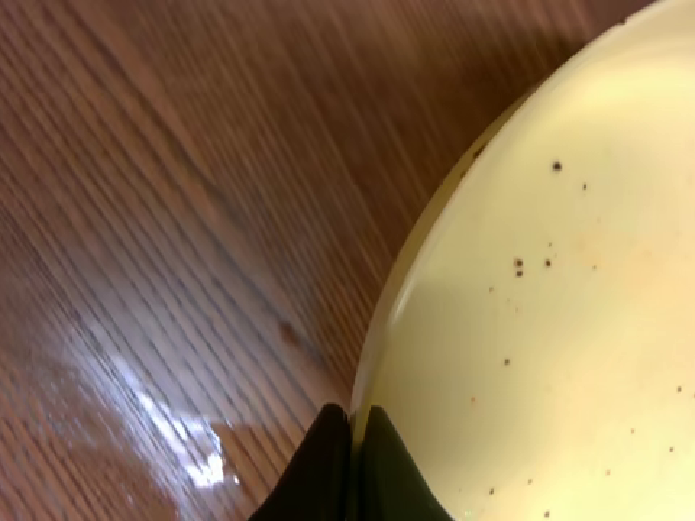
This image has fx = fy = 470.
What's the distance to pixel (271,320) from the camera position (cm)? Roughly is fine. 20 cm.
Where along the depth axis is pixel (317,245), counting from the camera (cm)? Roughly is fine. 20 cm.
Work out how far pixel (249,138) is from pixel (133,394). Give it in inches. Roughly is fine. 5 in.
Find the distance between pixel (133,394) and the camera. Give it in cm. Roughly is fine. 21 cm.
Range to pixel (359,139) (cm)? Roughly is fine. 19 cm.
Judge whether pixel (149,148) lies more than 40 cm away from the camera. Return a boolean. False
